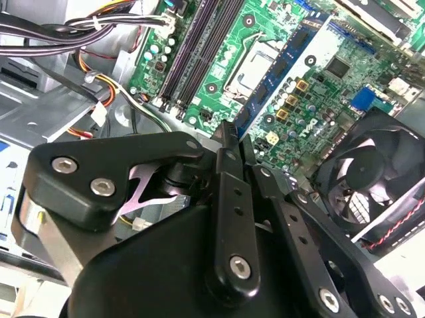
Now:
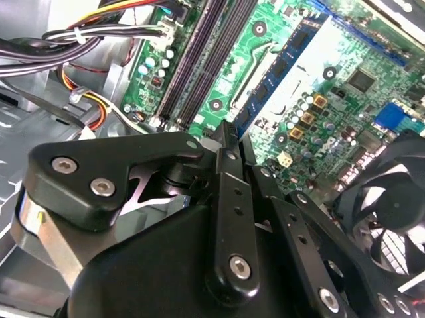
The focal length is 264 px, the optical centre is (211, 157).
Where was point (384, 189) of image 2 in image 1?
[353, 158]
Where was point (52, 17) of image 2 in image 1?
[68, 9]
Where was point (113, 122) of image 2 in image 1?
[120, 104]
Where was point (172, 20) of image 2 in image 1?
[174, 12]
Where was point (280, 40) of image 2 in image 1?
[267, 30]
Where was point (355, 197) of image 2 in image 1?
[332, 168]
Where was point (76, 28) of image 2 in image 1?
[94, 17]
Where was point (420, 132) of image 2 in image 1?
[388, 112]
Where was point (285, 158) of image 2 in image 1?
[272, 136]
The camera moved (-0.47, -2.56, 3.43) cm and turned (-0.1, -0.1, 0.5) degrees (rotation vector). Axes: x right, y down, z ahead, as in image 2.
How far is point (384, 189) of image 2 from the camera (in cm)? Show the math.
Match in image 1: (353, 158)
Lens distortion: small
Corrected for the turn = (353, 158) rotated by (0.1, 0.1, -0.5) degrees = (354, 156)
Disparity in y = 156 - 189 = -33 px
Pixels from centre = 156 - 157 = -1 px
Depth = (focal length * move down - pixels from centre * move ahead) / disparity = (264 * (-2.56) - (-1) * 3.43) / (-33) = (-675.84 - (-3.43)) / (-33) = -672.41 / (-33) = 20.4 cm
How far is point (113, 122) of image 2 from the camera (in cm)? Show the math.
Match in image 1: (120, 104)
Lens distortion: small
Corrected for the turn = (120, 104) rotated by (0.1, 0.1, -0.5) degrees = (120, 104)
Disparity in y = 104 - 122 = -18 px
Pixels from centre = 104 - 157 = -53 px
Depth = (focal length * move down - pixels from centre * move ahead) / disparity = (264 * (-2.56) - (-53) * 3.43) / (-18) = (-675.84 - (-181.79)) / (-18) = -494.05 / (-18) = 27.4 cm
